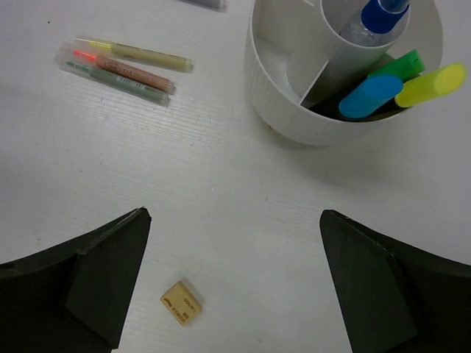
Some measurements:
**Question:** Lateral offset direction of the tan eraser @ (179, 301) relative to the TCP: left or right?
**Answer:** Left

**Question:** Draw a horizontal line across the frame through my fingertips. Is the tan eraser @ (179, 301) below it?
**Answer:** Yes

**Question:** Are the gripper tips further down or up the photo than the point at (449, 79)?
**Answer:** Down

